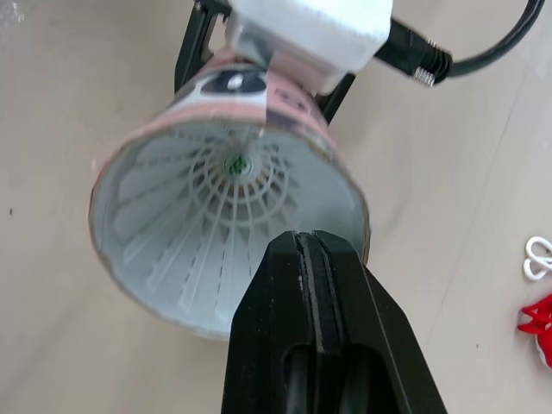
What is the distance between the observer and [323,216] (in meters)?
0.117

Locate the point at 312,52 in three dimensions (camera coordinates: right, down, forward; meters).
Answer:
(0.009, -0.043, 0.092)

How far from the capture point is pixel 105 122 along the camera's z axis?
18.5 cm

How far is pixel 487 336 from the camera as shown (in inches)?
12.77

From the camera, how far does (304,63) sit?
10.1 centimetres

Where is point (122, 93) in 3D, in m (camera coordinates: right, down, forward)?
(-0.089, -0.066, 0.189)

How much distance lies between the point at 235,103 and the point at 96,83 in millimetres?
140

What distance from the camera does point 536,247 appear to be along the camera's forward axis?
36.5 centimetres

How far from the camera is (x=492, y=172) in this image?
33.7cm

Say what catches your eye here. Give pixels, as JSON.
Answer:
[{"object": "shuttlecock", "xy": [232, 166]}]

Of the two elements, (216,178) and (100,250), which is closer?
(100,250)

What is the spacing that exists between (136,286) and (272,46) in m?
0.084

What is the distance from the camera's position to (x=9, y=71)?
6.57 inches

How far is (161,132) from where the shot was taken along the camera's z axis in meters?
0.083

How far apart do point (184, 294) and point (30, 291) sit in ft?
0.344

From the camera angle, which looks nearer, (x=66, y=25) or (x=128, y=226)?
(x=128, y=226)

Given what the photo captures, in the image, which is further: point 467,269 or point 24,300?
point 467,269

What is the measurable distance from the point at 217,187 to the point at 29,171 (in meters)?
0.105
